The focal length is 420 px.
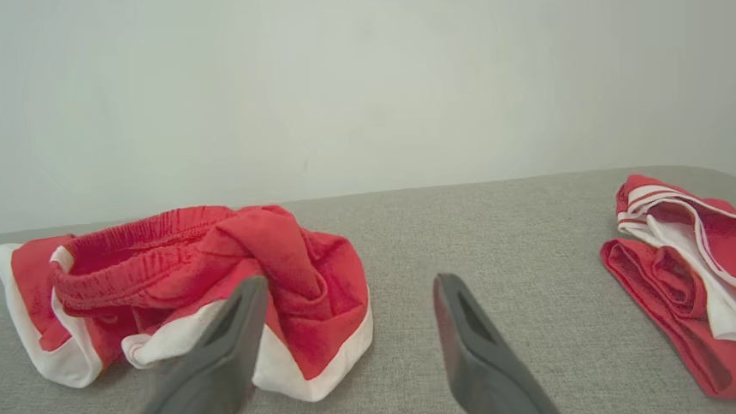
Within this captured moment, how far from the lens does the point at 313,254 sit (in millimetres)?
244

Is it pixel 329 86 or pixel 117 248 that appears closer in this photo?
pixel 117 248

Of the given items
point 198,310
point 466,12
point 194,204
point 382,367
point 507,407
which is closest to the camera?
point 507,407

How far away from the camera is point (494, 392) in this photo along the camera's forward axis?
7.2 cm

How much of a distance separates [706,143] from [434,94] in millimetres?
377

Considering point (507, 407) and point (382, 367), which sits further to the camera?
point (382, 367)

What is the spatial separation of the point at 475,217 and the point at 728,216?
0.172 metres

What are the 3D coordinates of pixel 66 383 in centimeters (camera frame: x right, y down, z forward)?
(-17.4, 10.1, 22.4)

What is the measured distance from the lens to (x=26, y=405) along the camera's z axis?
0.720 feet

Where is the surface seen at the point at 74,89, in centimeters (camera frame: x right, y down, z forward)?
(-40.5, -16.2, 60.1)

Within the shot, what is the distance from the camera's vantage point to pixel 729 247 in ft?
0.806

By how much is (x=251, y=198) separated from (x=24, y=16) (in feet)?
1.207

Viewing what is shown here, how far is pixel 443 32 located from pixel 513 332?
0.430 meters

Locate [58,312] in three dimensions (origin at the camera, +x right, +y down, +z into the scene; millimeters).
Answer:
(-169, 57, 218)

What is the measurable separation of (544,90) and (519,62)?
0.162ft

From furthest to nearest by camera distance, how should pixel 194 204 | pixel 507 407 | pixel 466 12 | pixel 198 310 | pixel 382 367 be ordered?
pixel 194 204 > pixel 466 12 > pixel 382 367 > pixel 198 310 > pixel 507 407

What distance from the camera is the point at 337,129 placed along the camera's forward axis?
60.3 cm

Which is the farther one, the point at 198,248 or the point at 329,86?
the point at 329,86

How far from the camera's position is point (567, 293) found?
25.8 cm

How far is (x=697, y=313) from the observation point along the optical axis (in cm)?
20.9

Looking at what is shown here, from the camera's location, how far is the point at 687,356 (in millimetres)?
200

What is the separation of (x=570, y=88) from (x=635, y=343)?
1.419ft

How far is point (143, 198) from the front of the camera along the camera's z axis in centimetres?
64.8
